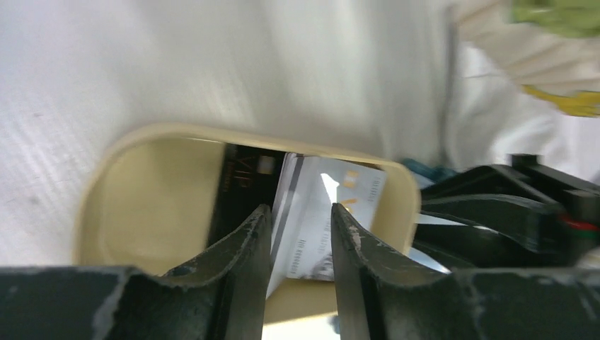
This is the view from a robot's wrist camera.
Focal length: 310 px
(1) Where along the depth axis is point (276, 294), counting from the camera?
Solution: Approximately 189 millimetres.
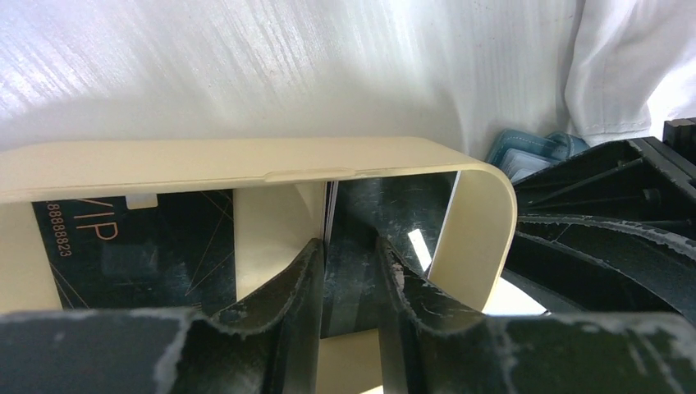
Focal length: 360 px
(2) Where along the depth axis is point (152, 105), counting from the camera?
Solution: Approximately 106 millimetres.
